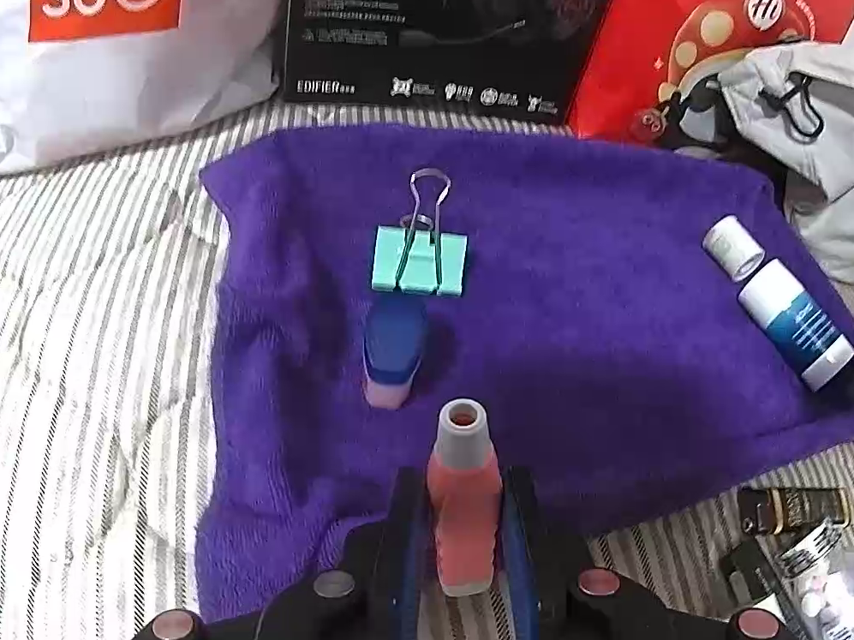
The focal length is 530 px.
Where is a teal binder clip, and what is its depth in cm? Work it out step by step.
Location: (420, 258)
Edges: (380, 226), (463, 235)
Size in pixels = sqrt((463 - 380)**2 + (235 - 226)**2) = 83 px
Actual size ~ 3.8 cm
Distance from the camera = focal length * actual size / size in pixels = 530 * 3.8 / 83 = 24.3 cm
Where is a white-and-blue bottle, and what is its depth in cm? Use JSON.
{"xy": [810, 343], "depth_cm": 24.9}
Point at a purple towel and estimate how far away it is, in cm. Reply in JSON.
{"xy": [620, 369], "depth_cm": 23.9}
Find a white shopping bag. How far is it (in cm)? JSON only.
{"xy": [110, 10], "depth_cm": 17.5}
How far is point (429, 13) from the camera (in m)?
0.29
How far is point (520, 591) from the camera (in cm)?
8.1
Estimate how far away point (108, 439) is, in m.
0.17
